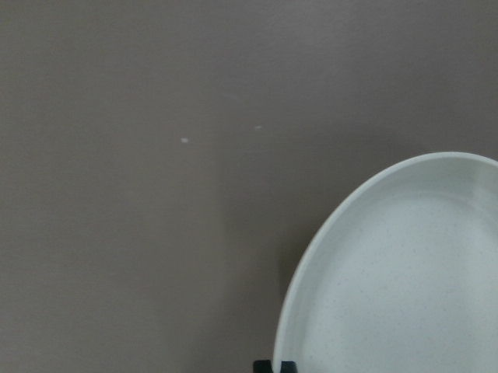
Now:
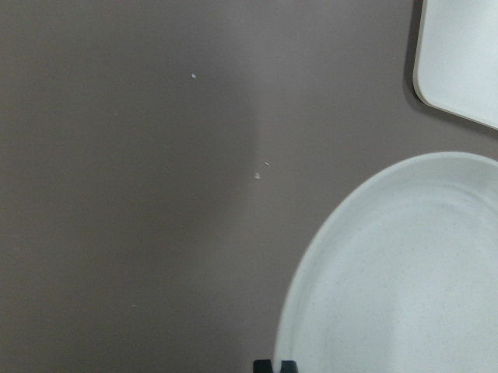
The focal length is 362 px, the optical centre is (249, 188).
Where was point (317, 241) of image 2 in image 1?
moved
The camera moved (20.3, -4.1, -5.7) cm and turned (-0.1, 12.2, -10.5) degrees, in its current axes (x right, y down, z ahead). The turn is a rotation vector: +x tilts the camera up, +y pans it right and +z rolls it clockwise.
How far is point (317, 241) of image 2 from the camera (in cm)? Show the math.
Match in image 1: it moved, so can't triangulate
Depth by eye ≈ 17.8 cm
